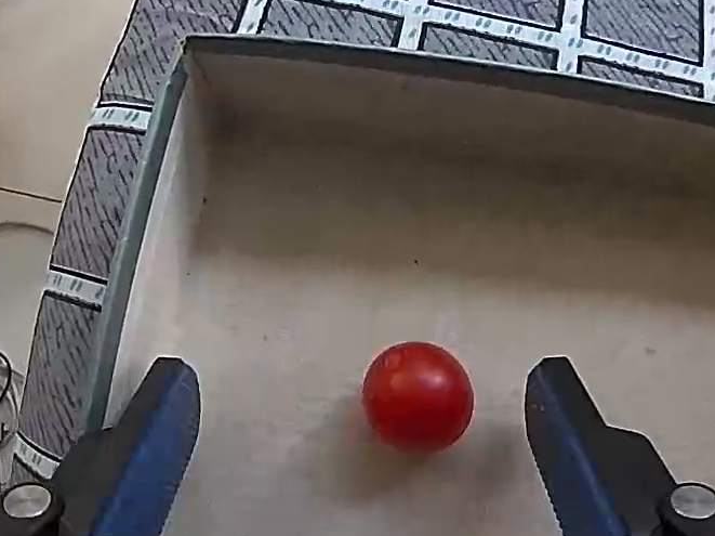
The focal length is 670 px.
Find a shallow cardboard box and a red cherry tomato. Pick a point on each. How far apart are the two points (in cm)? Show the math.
Shallow cardboard box: pixel (573, 130), depth ≈ 13.0 cm
Red cherry tomato: pixel (418, 396), depth ≈ 11.7 cm
Difference in the image plane ≈ 5.9 cm
Depth difference = 13.0 − 11.7 = 1.3 cm
Distance = √(difference in the image plane² + depth difference²) = √(5.9² + 1.3²) = 6.0 cm
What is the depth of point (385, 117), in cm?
13.6
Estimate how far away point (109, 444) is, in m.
0.088
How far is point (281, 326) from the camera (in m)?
0.139
